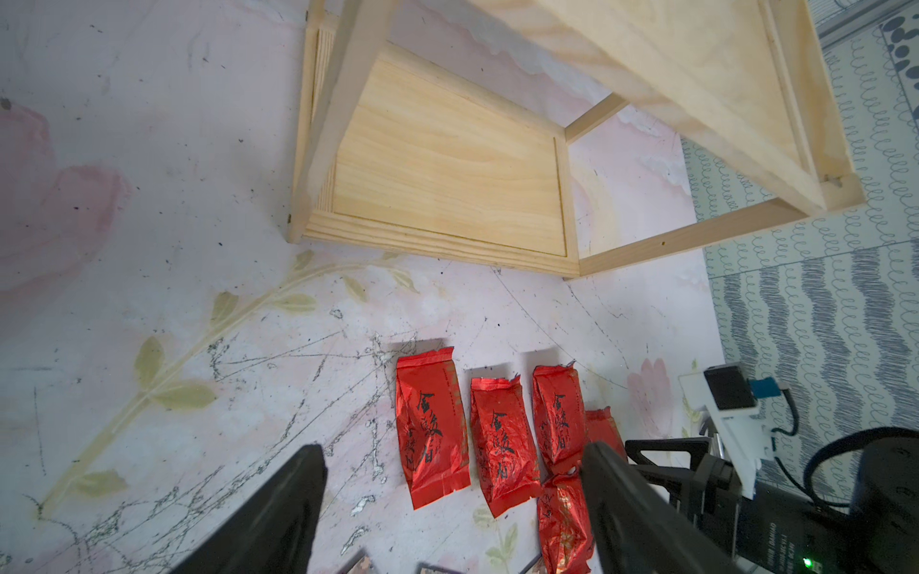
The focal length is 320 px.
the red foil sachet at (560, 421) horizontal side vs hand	right
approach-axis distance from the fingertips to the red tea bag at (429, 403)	119 mm
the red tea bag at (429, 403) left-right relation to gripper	left
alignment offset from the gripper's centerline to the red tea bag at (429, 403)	19 mm left / 104 mm down
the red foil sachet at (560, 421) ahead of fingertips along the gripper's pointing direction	158 mm
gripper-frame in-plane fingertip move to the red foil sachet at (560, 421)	104 mm right / 168 mm down
